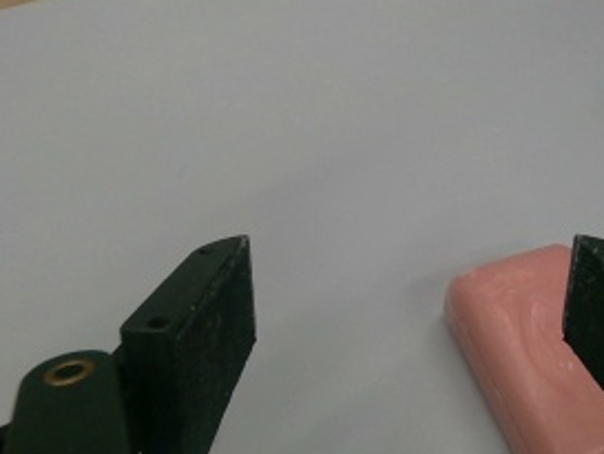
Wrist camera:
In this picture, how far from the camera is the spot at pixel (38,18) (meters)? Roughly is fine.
0.33 m

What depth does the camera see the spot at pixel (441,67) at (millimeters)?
283 mm

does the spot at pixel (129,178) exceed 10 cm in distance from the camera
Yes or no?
yes

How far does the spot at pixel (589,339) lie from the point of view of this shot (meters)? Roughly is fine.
0.09 m

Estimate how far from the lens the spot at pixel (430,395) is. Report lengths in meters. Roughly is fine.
0.17 m

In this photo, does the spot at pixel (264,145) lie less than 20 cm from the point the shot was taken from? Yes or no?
no

